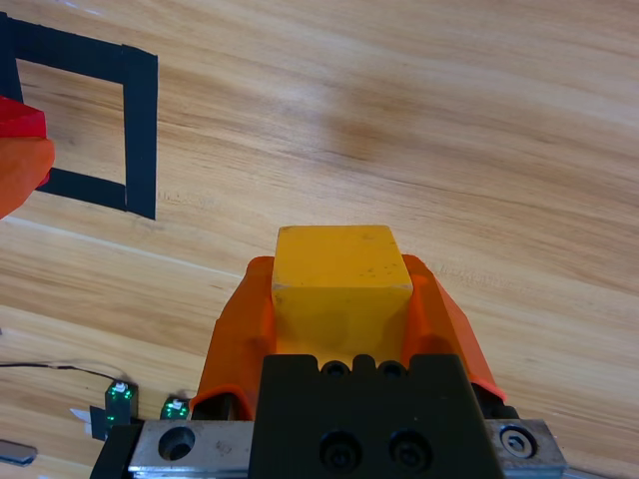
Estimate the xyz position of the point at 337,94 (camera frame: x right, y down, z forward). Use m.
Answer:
(0.010, -0.081, 0.207)

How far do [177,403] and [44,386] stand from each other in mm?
140

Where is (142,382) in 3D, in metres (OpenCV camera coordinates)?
(-0.159, 0.121, 0.350)

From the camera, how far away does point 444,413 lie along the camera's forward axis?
2.77 inches

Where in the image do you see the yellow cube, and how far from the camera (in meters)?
[339,280], 0.120 meters

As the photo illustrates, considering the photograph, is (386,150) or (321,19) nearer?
(321,19)

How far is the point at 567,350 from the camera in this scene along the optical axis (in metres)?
0.276

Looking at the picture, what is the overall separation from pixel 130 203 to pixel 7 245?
11.6 cm

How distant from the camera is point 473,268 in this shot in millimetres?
251

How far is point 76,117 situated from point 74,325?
18.0 centimetres

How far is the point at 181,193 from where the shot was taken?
9.77 inches

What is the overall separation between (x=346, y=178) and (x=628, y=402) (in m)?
0.278

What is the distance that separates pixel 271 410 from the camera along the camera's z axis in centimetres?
7.2

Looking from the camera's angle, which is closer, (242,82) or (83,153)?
(242,82)

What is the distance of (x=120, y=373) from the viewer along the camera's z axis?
1.141 feet

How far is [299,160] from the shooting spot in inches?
8.99

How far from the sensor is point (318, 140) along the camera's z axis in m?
0.221

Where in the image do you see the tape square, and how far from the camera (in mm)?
[141,131], 230 mm

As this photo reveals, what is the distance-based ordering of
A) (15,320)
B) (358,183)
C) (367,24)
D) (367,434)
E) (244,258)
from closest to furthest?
1. (367,434)
2. (367,24)
3. (358,183)
4. (244,258)
5. (15,320)
